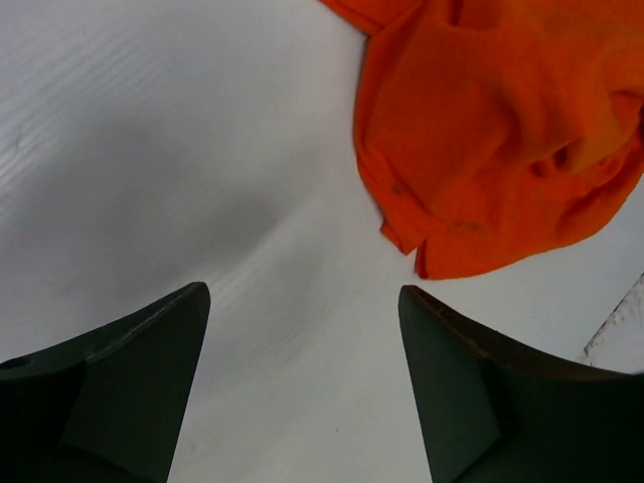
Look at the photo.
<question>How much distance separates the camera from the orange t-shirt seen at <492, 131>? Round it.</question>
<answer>16 cm</answer>
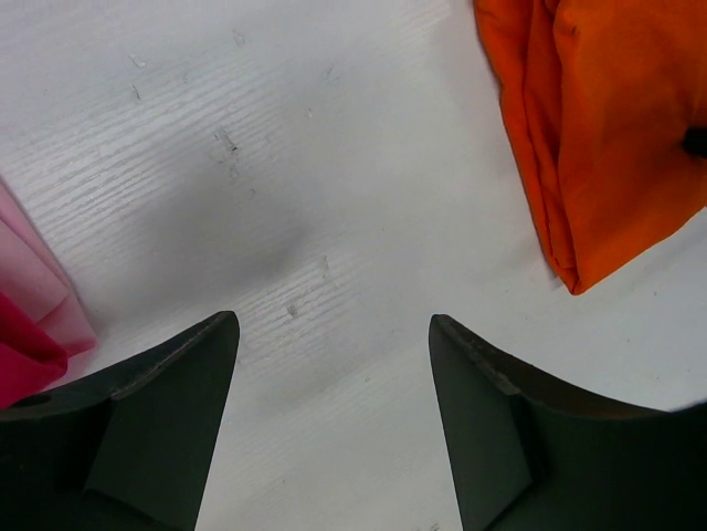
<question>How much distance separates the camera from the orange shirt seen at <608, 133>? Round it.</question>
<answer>23 cm</answer>
